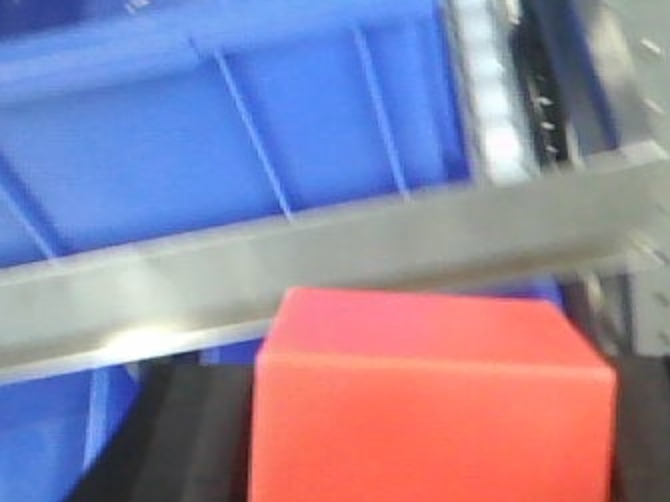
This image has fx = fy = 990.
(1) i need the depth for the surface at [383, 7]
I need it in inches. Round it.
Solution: 18
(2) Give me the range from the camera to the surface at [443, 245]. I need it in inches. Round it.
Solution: 23
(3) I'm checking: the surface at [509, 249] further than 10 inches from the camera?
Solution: yes
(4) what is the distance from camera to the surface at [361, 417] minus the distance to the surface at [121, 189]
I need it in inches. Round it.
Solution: -18
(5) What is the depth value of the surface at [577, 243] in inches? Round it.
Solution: 23
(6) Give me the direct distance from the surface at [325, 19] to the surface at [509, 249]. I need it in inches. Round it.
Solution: 8
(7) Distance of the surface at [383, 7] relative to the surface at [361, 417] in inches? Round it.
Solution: 15
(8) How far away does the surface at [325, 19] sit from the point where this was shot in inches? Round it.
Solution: 18
